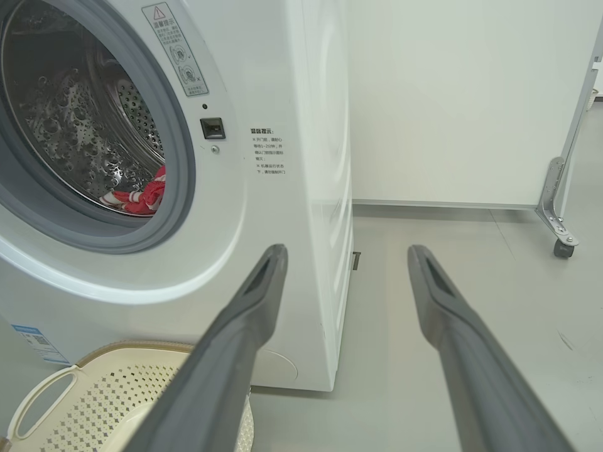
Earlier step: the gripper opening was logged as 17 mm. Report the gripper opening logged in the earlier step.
17 mm
Order point 438,159 and point 311,186 by distance to the camera: which is closest?
point 311,186
Quick one: depth of the wheeled white panel at 468,126? No need to be exact.
84 cm
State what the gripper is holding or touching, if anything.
The gripper is open and isn't holding anything.
depth of point 13,144
No need to be exact.
48 cm
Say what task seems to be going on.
It looks like laundry is being moved between the washing machine and a basket.
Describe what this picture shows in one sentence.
A two-fingered gripper is in front of an open white front-loading washing machine with a red and white cloth in its drum, a cream perforated basket on the grey floor, and a white panel on a wheeled frame behind.
What depth would a depth sensor at the camera report for point 179,319? No need to be exact.
48 cm
